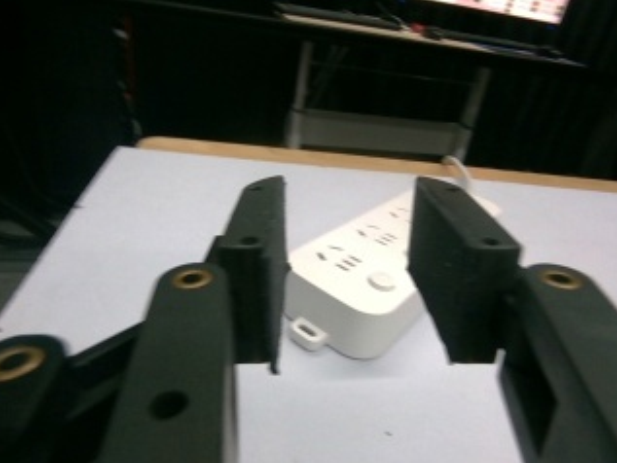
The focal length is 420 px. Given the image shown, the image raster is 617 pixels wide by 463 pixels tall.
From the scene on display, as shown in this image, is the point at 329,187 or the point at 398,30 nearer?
the point at 329,187

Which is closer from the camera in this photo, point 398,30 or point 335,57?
point 398,30

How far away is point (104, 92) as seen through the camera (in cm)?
136.6

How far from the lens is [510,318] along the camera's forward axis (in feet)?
0.248

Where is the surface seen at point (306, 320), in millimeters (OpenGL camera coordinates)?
(-1, -48, -230)

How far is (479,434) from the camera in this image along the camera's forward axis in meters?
0.191

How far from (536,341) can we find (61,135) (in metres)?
1.536

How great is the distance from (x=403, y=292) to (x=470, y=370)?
56mm

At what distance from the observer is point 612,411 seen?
0.155 feet

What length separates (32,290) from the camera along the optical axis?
23.3 centimetres

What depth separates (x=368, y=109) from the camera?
6.902 ft

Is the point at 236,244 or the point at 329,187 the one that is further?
the point at 329,187

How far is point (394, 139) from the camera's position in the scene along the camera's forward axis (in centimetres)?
196.1

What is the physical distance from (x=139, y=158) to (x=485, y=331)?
0.388m

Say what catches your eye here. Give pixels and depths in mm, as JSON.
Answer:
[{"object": "power strip", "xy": [364, 281], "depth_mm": 229}]

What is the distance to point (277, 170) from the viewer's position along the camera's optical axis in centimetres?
42.6

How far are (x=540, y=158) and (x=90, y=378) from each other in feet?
9.723

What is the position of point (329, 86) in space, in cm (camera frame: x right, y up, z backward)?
(10.4, 70.0, -203.7)
